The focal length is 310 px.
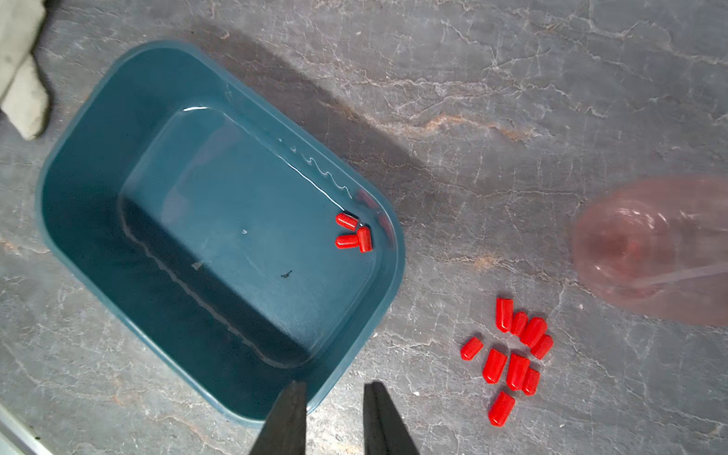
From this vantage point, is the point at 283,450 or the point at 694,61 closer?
the point at 283,450

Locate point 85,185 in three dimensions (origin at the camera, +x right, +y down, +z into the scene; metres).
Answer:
(-0.222, -0.031, 0.226)

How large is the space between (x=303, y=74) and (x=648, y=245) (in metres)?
0.303

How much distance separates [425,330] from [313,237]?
0.114 meters

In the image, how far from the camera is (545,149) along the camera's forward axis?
26.7cm

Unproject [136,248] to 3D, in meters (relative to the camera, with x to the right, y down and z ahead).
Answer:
(-0.197, 0.017, 0.249)

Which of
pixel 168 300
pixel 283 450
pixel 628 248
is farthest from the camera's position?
pixel 628 248

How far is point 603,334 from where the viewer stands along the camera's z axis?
256 mm

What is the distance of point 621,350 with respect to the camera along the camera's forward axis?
0.837 ft

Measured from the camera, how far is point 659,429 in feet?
0.824

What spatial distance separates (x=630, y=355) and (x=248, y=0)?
16.52 inches

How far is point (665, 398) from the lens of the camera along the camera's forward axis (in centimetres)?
25.3

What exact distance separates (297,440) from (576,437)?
269 mm

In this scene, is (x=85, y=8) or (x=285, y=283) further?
(x=85, y=8)

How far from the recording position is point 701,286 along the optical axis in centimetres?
25.9

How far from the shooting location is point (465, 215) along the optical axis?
0.860 ft

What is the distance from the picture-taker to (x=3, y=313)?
9.87 inches
